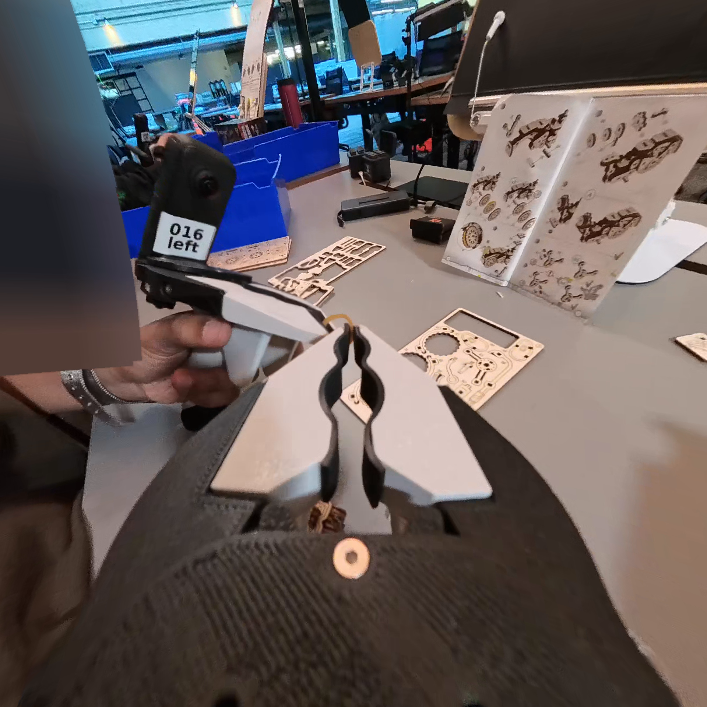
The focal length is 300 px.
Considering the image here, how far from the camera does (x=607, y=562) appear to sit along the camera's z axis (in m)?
0.15

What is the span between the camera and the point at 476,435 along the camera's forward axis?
0.254 ft

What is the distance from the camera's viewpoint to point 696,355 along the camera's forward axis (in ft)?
0.76

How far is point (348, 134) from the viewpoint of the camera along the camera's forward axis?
4184mm

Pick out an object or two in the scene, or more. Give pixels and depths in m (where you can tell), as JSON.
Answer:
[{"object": "standing instruction booklet", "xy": [566, 199], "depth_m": 0.272}, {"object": "yellow rubber band", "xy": [338, 316]}]

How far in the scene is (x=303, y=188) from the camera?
79.4cm

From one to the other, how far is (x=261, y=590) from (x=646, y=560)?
0.21 m

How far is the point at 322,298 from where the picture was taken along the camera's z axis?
14.69 inches

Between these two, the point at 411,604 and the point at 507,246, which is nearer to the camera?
the point at 411,604

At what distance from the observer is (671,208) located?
0.32 metres

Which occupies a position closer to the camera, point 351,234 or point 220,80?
point 351,234

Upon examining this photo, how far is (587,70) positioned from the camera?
0.26 meters

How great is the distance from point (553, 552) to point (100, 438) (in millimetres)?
349

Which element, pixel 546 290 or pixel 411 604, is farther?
pixel 546 290

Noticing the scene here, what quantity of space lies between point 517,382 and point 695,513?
0.377 feet

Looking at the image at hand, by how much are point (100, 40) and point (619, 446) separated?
24.431ft

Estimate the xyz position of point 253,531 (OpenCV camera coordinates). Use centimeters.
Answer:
(-2.0, 3.5, 5.9)

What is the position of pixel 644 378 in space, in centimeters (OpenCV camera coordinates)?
(22.1, 1.9, 22.5)
